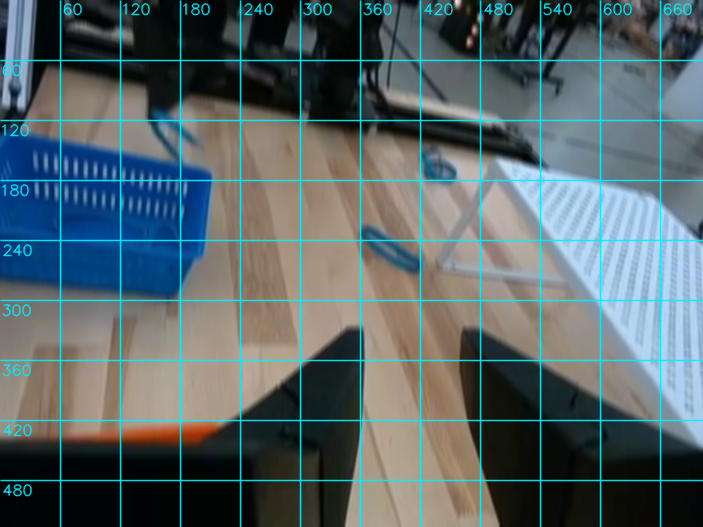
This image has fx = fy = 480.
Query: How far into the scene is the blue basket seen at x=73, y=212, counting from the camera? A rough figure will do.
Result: about 41 centimeters
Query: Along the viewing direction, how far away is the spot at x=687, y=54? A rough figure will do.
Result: about 500 centimeters
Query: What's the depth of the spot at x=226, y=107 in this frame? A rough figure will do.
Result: about 64 centimeters
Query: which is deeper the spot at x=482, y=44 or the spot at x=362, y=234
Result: the spot at x=482, y=44
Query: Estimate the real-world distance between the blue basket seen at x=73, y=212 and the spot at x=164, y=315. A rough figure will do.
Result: about 13 centimeters
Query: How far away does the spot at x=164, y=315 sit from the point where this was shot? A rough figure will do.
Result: about 37 centimeters
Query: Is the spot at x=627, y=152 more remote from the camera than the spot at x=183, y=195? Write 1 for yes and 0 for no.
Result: 1
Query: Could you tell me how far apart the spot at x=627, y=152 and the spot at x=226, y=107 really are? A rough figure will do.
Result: about 410 centimeters
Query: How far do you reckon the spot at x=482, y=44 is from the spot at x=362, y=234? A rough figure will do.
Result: about 468 centimeters
